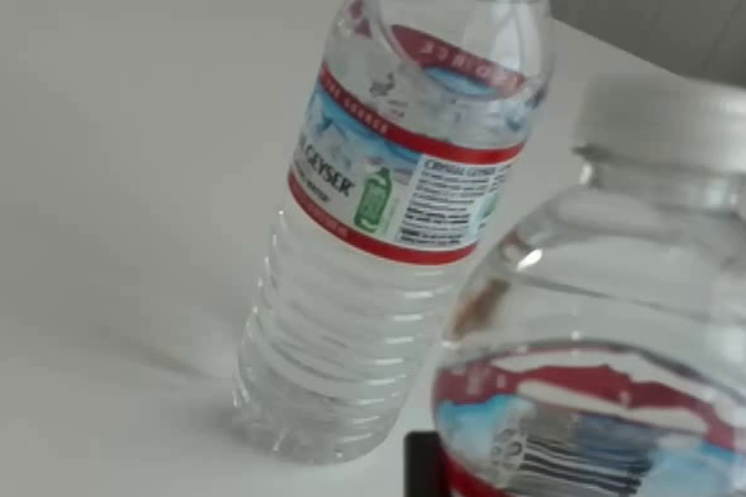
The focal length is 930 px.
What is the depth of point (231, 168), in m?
0.450
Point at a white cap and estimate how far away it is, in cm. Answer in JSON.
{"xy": [656, 117], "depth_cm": 12.5}
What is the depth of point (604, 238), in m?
0.134
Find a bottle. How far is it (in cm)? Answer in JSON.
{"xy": [436, 66], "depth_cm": 23.4}
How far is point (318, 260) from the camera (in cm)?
27.3
